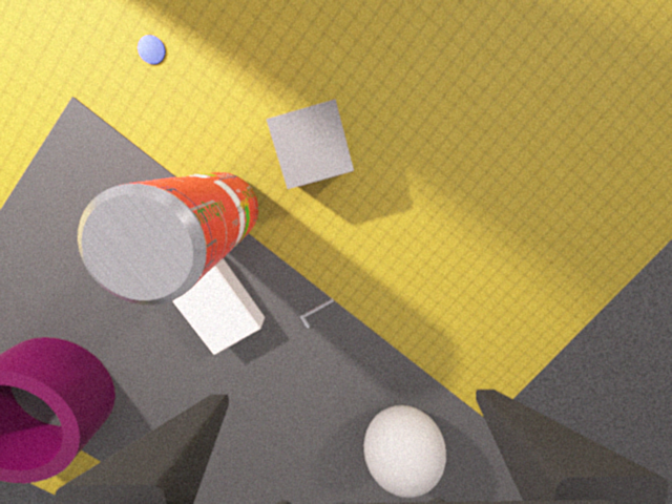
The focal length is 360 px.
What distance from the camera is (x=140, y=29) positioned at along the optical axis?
0.248 metres

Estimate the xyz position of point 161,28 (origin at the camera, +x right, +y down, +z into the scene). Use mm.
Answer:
(-121, -154, 248)

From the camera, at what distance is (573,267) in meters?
0.302

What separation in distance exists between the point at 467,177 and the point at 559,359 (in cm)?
121.6

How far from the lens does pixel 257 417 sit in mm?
327

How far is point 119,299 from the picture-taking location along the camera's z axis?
0.965ft

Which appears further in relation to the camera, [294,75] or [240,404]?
[240,404]

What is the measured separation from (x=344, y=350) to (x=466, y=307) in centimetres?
11.1

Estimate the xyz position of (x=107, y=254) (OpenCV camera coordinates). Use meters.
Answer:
(-0.094, 0.001, 0.148)

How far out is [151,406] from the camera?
32.1 cm

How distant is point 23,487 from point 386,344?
169.5cm

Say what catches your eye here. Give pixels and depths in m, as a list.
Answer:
- cube [310, 144]: 0.228 m
- coin [151, 49]: 0.250 m
- hex key [314, 310]: 0.299 m
- ball [404, 450]: 0.270 m
- block [221, 309]: 0.274 m
- can [164, 233]: 0.147 m

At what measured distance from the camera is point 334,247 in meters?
0.291

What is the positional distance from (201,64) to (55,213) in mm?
160

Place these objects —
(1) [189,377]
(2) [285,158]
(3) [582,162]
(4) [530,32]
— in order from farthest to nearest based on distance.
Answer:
(1) [189,377] > (3) [582,162] > (4) [530,32] > (2) [285,158]

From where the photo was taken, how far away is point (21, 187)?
10.61 inches

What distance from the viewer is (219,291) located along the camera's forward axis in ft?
0.887

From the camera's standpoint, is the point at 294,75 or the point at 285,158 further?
the point at 294,75
